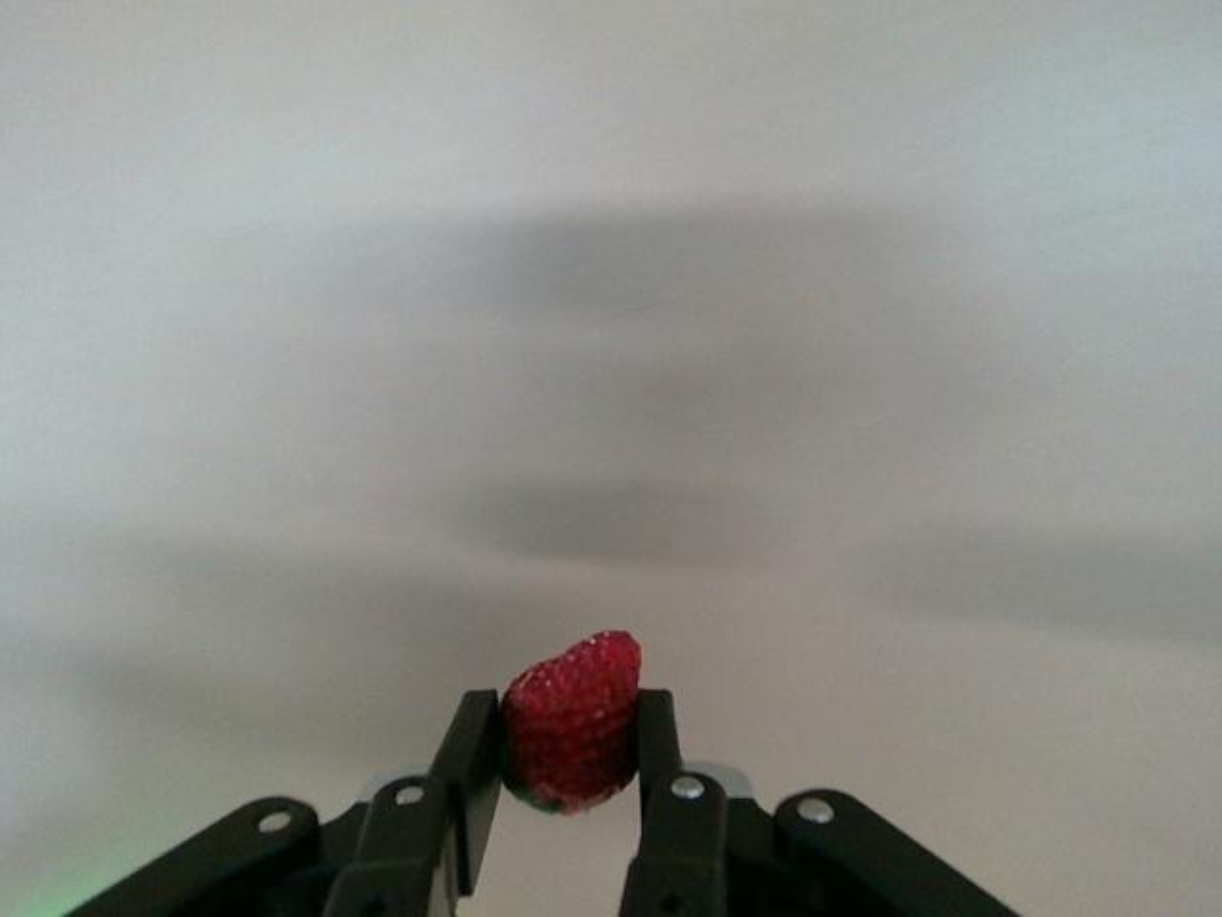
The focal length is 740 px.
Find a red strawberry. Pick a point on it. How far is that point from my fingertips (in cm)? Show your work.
Where the fingertips would meet: pixel (567, 730), depth: about 16.4 cm
Red strawberry: pixel (569, 707), depth: about 14.2 cm
Forward = object depth - fingertip depth = 14.2 - 16.4 = -2.2 cm
Right of the fingertips: about 0.2 cm
Down from the fingertips: about -1.2 cm
Distance = sqrt(forward^2 + right^2 + down^2) = sqrt((-2.2)^2 + 0.2^2 + (-1.2)^2) = 2.5 cm
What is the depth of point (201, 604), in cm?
36.9
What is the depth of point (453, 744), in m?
0.136
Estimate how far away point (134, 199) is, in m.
0.307
